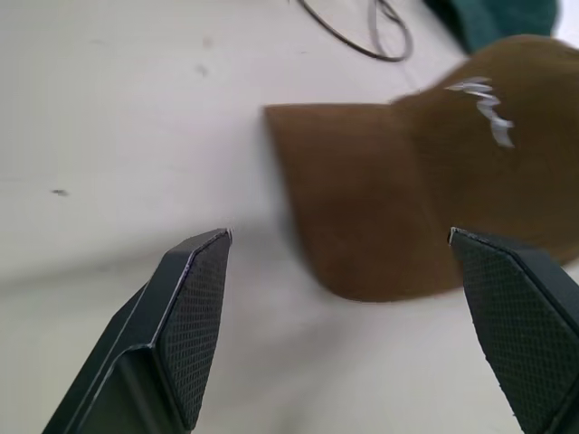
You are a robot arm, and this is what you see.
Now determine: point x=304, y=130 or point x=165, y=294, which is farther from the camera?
Point x=304, y=130 is the more distant one.
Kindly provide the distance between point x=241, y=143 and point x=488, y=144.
Straight line: 0.132 metres.
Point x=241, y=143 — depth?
About 0.204 metres.
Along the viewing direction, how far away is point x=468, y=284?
The depth is 0.091 metres.
